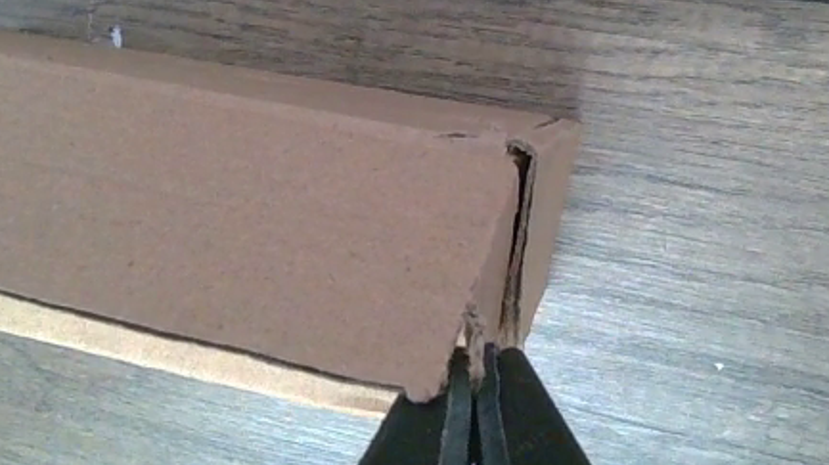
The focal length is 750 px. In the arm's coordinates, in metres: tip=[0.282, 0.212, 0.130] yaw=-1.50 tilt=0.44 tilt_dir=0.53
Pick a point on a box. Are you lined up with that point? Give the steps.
Box: at (316, 226)
Spot straight below the gripper: (557, 227)
Offset right in the image ≈ -0.021 m
Offset up in the image ≈ 0.021 m
Image right, in the arm's axes = (cos(yaw), sin(yaw)) = (cos(-1.50), sin(-1.50)) = (0.071, -0.997)
Image up, in the arm's axes = (-sin(yaw), cos(yaw)) = (0.997, 0.071)
Move = offset right × image right + offset up × image up = -0.021 × (0.071, -0.997) + 0.021 × (0.997, 0.071) = (0.019, 0.022) m
Target = tip + move = (0.282, 0.212) + (0.019, 0.022) = (0.301, 0.234) m
Length of the move = √(0.019² + 0.022²) = 0.029 m
Lined up (within 0.02 m)? 0.029 ≥ 0.02, so no
